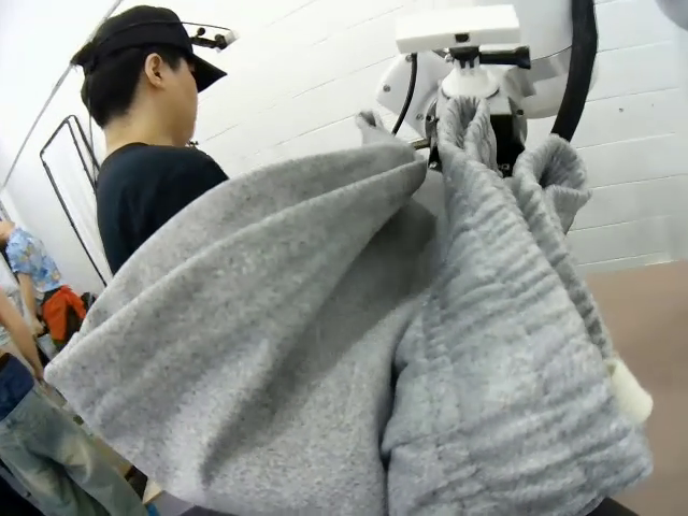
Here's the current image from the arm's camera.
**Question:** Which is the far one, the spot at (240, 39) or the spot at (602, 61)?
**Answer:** spot at (240, 39)

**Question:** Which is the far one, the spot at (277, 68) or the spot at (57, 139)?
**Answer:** spot at (57, 139)

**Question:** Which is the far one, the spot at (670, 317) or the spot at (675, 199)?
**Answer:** spot at (675, 199)

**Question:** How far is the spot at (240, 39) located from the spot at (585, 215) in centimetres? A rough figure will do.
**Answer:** 154

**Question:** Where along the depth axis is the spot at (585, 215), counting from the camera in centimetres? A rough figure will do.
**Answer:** 136

